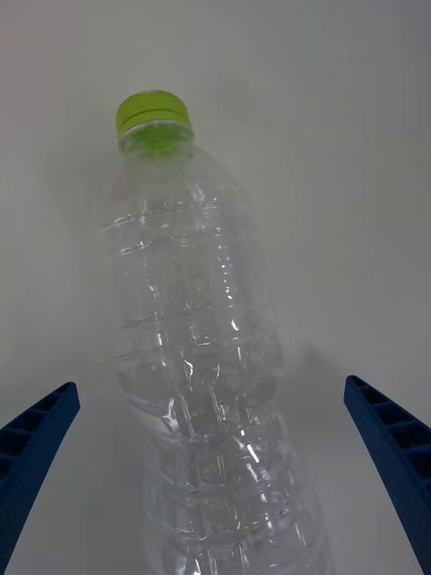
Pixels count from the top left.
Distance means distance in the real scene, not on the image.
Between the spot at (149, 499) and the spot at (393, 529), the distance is 10 cm.
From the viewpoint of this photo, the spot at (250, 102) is 18 cm away.
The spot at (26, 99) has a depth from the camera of 17 cm.
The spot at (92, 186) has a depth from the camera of 17 cm.
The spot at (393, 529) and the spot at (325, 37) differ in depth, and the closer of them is the spot at (393, 529).
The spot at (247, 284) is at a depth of 16 cm.
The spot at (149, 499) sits 15 cm from the camera.
